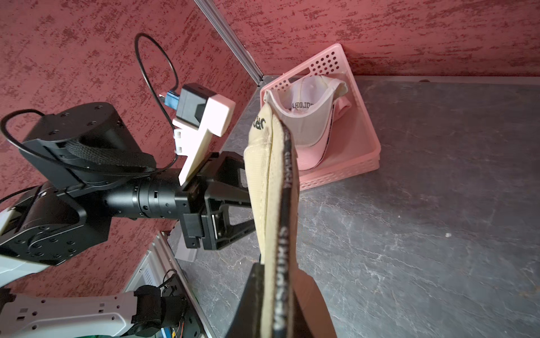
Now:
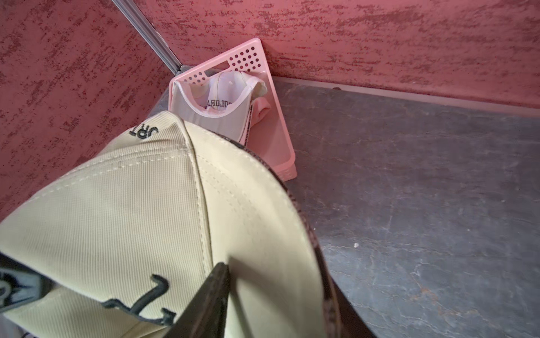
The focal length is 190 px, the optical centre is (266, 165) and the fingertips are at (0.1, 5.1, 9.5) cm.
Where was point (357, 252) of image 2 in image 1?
[449, 241]
